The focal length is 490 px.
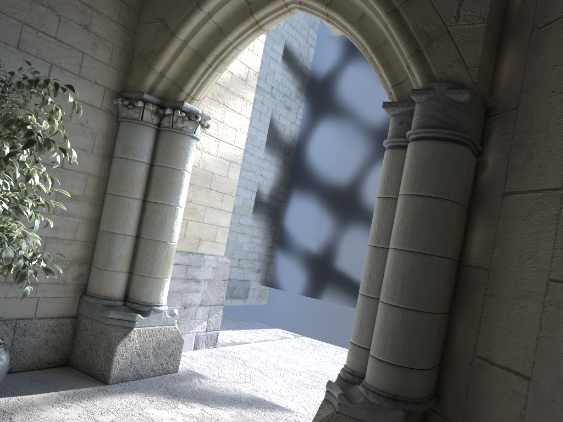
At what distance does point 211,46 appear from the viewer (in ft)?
9.71

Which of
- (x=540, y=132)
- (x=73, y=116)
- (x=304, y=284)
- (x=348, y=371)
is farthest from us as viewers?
(x=304, y=284)

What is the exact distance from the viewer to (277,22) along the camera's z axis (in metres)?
2.87

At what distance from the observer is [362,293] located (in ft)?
7.47

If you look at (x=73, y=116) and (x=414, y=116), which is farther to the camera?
(x=73, y=116)

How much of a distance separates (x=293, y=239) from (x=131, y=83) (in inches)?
80.1

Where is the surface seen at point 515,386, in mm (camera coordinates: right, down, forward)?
(836, 543, 1736)

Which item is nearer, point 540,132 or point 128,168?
point 540,132

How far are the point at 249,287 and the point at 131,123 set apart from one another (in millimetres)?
5184

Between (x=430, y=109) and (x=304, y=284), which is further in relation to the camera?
(x=304, y=284)

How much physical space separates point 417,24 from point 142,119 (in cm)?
170

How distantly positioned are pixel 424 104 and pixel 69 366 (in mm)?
2535

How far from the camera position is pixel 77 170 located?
2.89 meters

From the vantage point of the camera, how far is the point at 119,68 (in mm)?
3027

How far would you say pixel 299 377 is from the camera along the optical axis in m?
3.74

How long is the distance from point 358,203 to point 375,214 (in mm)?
1910

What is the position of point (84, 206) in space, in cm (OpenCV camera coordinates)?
(-120, -16, 297)

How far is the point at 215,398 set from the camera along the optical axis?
9.59 ft

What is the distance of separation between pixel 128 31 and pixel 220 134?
1.08 meters

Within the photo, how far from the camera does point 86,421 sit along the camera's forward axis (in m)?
2.28

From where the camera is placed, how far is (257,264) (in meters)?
4.66

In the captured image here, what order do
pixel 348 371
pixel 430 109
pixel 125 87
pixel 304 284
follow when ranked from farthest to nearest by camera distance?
pixel 304 284 > pixel 125 87 > pixel 348 371 > pixel 430 109

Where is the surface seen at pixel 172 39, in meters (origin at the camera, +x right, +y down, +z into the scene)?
(-0.65, -1.16, 2.91)
